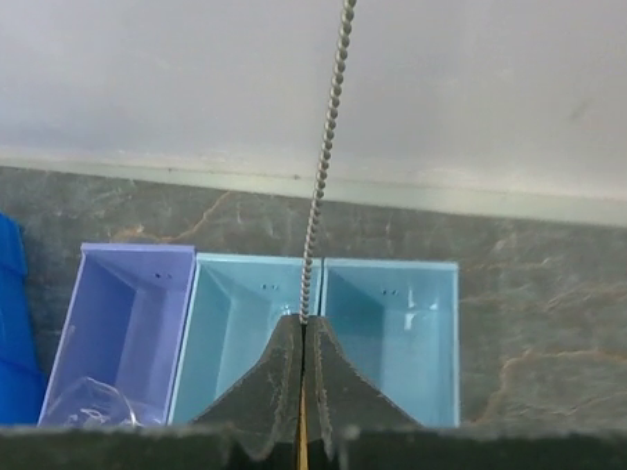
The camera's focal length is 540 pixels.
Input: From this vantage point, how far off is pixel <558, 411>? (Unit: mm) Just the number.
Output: 329
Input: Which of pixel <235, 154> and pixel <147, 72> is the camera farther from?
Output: pixel <235, 154>
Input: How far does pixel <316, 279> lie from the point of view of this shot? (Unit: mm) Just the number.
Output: 307
